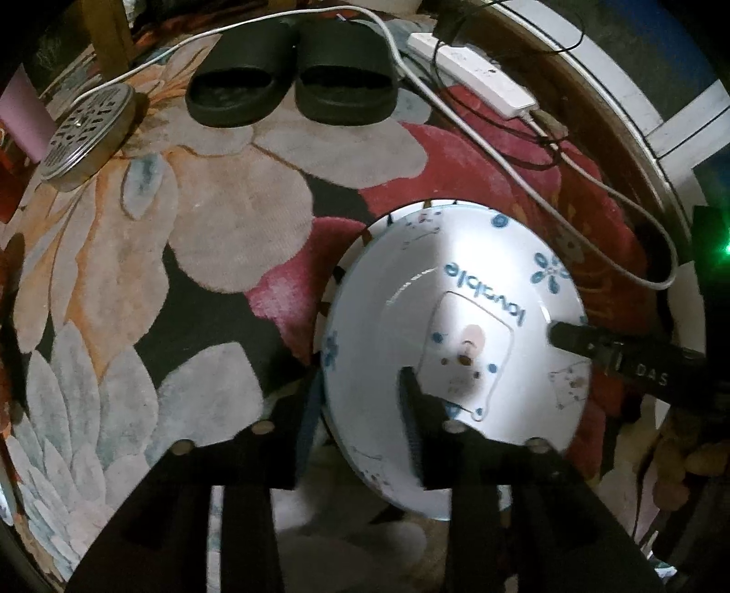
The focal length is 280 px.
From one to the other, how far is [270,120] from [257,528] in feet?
0.871

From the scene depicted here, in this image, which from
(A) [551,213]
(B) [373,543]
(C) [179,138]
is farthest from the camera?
(A) [551,213]

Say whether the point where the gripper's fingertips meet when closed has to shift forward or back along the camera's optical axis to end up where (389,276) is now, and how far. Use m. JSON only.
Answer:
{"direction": "forward", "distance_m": 0.022}

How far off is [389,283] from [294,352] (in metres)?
0.069

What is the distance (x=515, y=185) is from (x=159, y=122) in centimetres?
36.1

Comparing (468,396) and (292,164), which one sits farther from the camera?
(292,164)

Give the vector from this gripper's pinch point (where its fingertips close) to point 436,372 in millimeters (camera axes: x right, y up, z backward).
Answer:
(44, -6, -31)

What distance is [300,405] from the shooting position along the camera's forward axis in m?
0.092

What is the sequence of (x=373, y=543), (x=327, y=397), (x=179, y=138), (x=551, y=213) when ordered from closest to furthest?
1. (x=327, y=397)
2. (x=373, y=543)
3. (x=179, y=138)
4. (x=551, y=213)

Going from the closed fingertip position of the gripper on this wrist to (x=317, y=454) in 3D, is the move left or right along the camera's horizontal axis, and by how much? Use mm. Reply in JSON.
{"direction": "left", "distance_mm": 28}

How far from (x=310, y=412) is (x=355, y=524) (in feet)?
0.387

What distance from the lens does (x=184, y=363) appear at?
148 mm

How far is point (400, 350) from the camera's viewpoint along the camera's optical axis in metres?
0.159

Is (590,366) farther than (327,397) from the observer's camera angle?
Yes

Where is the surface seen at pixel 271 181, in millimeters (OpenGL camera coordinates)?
(-68, 90, -184)

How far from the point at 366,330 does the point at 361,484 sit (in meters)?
0.102

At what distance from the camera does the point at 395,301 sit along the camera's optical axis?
0.159 metres

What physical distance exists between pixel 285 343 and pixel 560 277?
0.624 ft

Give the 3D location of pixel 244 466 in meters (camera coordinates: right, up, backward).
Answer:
(-0.032, -0.043, -0.061)

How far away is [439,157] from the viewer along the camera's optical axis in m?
0.220

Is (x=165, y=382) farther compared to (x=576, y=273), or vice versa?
(x=576, y=273)

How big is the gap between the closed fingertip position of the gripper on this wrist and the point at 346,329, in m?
0.025

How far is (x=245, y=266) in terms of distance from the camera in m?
0.169

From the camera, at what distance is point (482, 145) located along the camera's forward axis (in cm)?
22.8

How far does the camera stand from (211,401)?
0.147 m

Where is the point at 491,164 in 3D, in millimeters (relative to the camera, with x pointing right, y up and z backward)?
(125, 138, -232)

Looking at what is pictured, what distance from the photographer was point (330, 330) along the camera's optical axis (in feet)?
0.396
